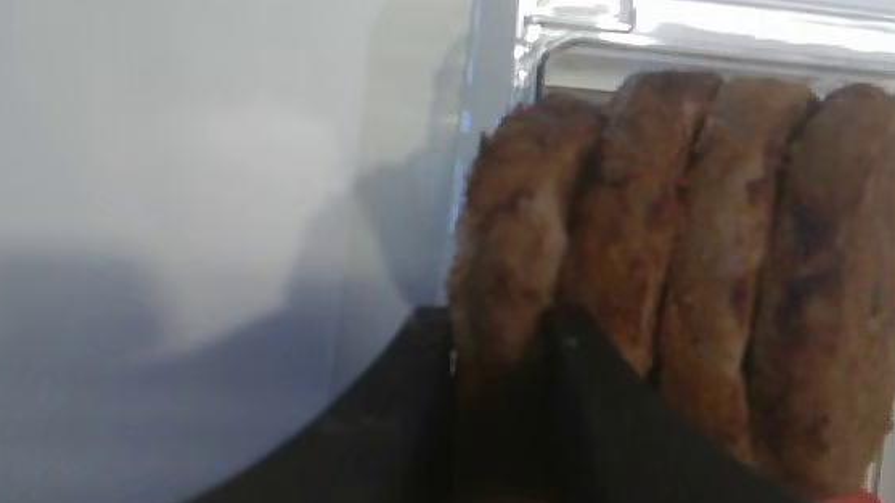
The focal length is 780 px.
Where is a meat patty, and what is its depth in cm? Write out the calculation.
Position in the image: (728, 198)
Endpoints: (672, 255), (761, 270)
Size in pixels = sqrt((761 - 672)**2 + (270 - 255)**2) = 90 px
Actual size ~ 1.6 cm
Depth = focal length * actual size / size in pixels = 780 * 1.6 / 90 = 13.9 cm
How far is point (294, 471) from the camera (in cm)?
7.2
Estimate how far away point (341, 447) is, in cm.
7.7
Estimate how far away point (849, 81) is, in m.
0.214
